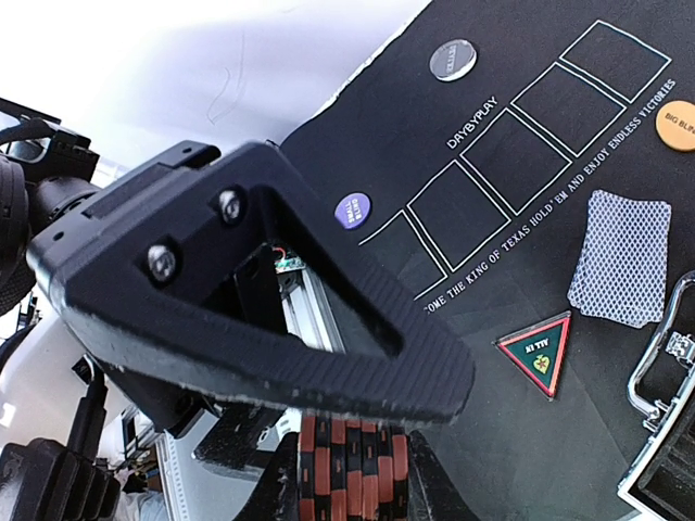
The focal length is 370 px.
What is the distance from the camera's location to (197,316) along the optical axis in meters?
0.061

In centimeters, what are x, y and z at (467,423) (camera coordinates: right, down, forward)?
(9.7, 13.5, 27.2)

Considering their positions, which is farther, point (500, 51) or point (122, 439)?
point (122, 439)

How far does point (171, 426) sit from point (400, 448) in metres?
0.076

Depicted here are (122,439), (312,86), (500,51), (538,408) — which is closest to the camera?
(538,408)

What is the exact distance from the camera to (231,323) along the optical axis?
2.43 inches

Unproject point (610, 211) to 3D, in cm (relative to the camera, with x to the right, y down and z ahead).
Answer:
(19.5, -3.6, 22.7)

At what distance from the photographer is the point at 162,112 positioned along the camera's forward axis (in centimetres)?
53.4

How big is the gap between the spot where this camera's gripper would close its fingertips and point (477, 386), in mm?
219

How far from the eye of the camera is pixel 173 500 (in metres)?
0.557

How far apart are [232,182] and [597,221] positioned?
261mm

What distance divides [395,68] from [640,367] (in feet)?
1.469

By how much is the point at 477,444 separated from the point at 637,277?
0.583 ft

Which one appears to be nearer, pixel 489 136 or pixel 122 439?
pixel 489 136

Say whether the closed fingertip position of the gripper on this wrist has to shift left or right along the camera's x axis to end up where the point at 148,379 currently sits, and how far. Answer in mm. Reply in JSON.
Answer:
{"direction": "left", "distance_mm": 59}

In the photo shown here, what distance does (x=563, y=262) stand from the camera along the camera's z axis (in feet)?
0.854

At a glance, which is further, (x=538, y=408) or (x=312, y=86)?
(x=312, y=86)

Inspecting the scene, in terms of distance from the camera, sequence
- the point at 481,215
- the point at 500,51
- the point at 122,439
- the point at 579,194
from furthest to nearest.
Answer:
the point at 122,439 > the point at 500,51 > the point at 481,215 > the point at 579,194

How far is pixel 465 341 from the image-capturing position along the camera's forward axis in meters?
0.299

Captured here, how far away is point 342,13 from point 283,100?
18.1cm

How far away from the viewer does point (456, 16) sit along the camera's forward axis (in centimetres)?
40.7

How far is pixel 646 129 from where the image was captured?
227 mm

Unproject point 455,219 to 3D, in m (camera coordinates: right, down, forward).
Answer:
(0.100, -0.037, 0.339)

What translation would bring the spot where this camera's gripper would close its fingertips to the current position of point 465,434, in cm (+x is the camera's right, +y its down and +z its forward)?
(9.4, 9.2, 17.7)

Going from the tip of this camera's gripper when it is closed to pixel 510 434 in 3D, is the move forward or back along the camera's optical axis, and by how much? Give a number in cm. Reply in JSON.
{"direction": "forward", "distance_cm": 15.4}

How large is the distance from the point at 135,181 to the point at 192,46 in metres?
0.519

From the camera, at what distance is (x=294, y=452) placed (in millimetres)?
75
